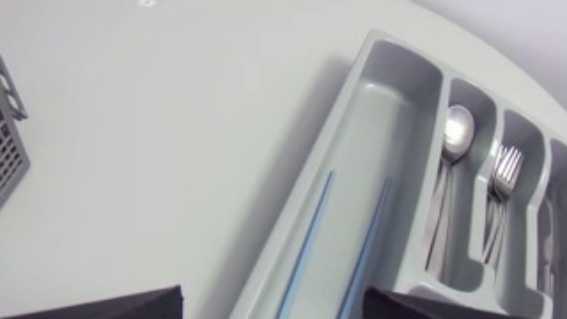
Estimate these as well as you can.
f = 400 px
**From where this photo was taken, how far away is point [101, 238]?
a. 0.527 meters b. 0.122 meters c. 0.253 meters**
c

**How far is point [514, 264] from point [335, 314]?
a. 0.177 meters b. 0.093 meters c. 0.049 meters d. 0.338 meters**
a

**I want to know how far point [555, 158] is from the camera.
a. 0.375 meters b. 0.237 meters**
a

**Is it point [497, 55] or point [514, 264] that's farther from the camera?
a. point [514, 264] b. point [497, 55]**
b

